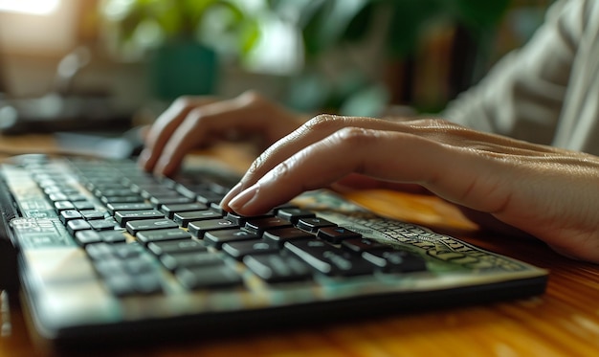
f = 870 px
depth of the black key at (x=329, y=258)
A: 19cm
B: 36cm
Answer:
B: 36cm
